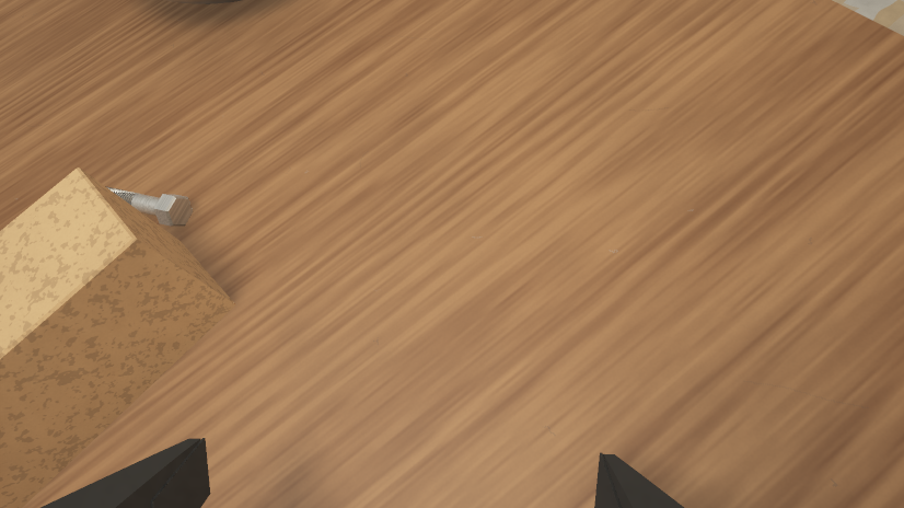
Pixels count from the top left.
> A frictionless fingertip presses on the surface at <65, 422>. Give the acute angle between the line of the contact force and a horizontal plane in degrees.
0
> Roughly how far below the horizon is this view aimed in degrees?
60
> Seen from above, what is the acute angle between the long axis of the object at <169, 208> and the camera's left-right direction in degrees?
19
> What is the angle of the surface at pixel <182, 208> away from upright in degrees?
0
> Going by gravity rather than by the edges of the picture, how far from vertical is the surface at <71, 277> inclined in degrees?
90
